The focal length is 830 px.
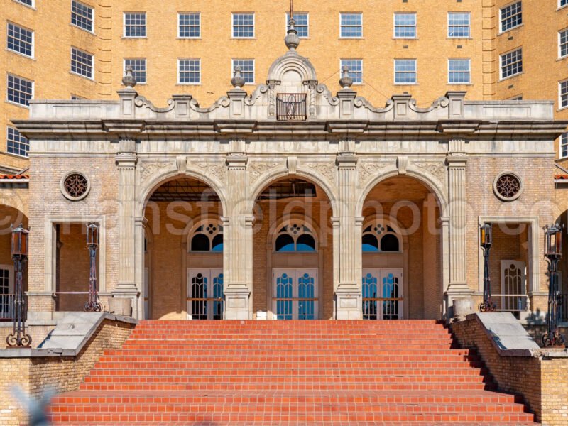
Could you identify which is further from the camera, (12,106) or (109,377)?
(12,106)

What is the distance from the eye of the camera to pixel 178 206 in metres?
32.1

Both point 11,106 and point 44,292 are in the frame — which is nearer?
point 44,292

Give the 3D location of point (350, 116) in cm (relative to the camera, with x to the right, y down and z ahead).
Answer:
(214, -312, 2677)

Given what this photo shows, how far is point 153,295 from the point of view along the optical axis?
31.4 m

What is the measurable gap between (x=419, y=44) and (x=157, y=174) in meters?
16.8

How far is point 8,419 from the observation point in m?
17.2

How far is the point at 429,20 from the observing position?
3856cm

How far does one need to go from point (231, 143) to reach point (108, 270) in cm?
566

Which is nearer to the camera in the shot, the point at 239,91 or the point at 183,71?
the point at 239,91

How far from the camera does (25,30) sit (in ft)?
119

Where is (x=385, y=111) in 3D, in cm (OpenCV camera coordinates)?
(330, -328, 2689)

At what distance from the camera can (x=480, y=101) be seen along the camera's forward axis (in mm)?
26677

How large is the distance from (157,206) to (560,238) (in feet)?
56.0

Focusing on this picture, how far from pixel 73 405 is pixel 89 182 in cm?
1074

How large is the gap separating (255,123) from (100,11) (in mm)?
16154

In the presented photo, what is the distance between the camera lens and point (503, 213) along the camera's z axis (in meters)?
26.7

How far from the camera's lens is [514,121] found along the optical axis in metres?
26.6

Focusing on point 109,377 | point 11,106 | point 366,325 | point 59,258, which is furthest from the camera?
point 11,106

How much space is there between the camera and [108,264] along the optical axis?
26694 millimetres

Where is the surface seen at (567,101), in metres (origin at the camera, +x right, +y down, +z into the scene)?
(12.24, -4.83, 35.70)

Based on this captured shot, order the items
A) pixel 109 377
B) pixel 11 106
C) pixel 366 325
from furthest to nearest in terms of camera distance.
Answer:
pixel 11 106 > pixel 366 325 > pixel 109 377

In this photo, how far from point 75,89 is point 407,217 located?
650 inches
